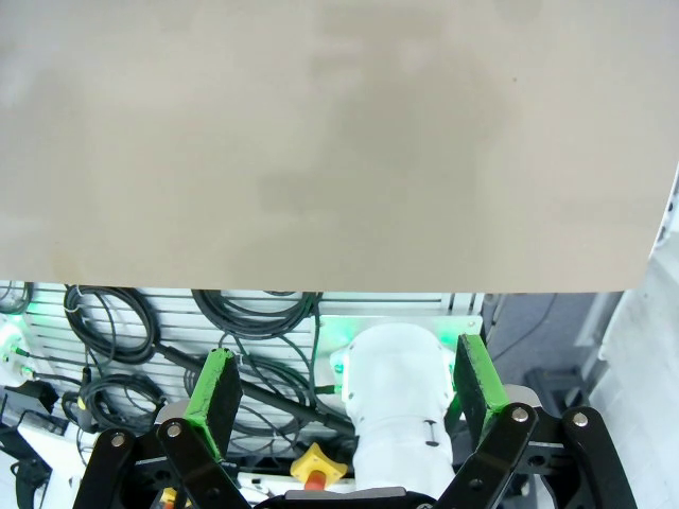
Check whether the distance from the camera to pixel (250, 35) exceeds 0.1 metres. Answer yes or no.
Yes

